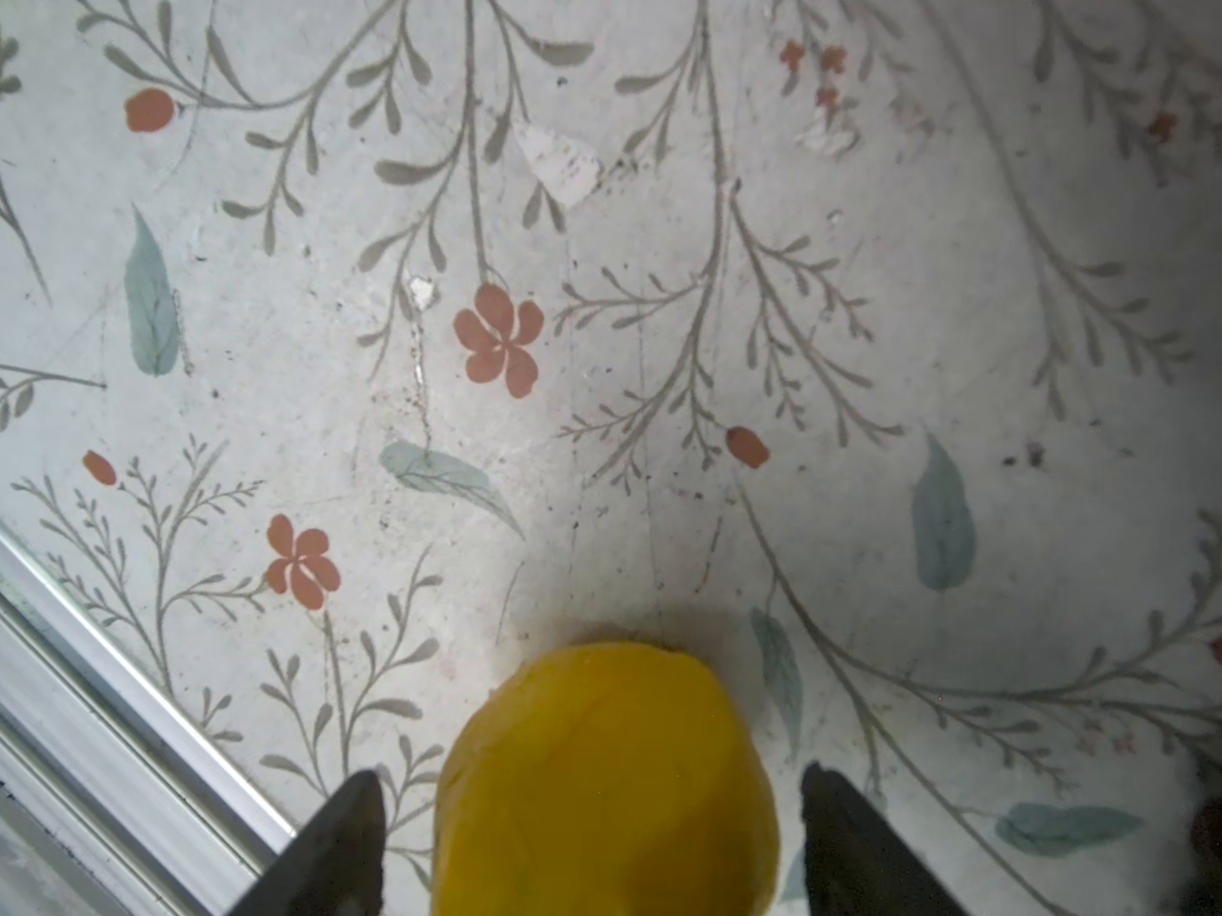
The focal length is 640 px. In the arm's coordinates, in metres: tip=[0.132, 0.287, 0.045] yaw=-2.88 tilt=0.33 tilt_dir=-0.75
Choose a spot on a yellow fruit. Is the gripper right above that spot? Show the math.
Yellow fruit: pixel (599, 874)
Spot straight below the gripper: (592, 809)
Offset right in the image ≈ 0.003 m
Offset up in the image ≈ 0.001 m
Image right, in the arm's axes = (cos(yaw), sin(yaw)) = (cos(-2.88), sin(-2.88)) = (-0.966, -0.259)
Image up, in the arm's axes = (-sin(yaw), cos(yaw)) = (0.259, -0.966)
Move = offset right · image right + offset up · image up = 0.003 · (-0.966, -0.259) + 0.001 · (0.259, -0.966) = (-0.003, -0.002) m
New position = tip + move = (0.132, 0.287) + (-0.003, -0.002) = (0.129, 0.285) m
Length of the move = √((-0.003)² + (-0.002)²) = 0.004 m
Lined up (within 0.02 m)? 0.004 < 0.02, so yes
